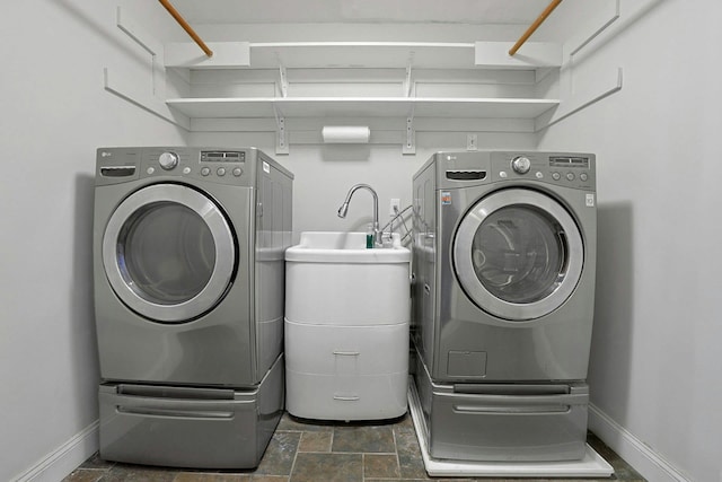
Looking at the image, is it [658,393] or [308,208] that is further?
[308,208]

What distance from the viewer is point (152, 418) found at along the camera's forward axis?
124 centimetres

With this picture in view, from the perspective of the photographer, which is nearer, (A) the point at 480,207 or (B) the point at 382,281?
(A) the point at 480,207

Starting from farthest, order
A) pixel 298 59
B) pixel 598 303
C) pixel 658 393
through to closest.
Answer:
pixel 298 59 > pixel 598 303 > pixel 658 393

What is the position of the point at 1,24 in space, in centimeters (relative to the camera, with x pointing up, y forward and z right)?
(68, 101, -113)

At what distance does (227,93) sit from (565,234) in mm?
2135

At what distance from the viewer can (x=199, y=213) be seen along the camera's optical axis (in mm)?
1198

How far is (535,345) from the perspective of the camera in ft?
4.11

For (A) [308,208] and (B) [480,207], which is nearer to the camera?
(B) [480,207]

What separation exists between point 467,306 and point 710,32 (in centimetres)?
117

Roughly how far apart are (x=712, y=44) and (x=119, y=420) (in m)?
2.44

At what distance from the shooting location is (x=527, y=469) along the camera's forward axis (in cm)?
124

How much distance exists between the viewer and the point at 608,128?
144cm

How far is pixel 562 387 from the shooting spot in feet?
4.20

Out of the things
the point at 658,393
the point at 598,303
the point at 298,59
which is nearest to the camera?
the point at 658,393

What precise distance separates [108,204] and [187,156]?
1.14 ft

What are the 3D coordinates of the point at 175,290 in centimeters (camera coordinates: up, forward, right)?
(-20, 128, -74)

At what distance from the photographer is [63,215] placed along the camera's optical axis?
1211 mm

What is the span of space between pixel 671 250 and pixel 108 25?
2.44 meters

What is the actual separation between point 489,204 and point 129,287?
55.1 inches

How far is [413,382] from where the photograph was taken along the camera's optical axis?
189cm

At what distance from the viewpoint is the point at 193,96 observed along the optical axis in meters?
2.15

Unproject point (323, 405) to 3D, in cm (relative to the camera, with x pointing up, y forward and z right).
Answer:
(-77, 150, -18)
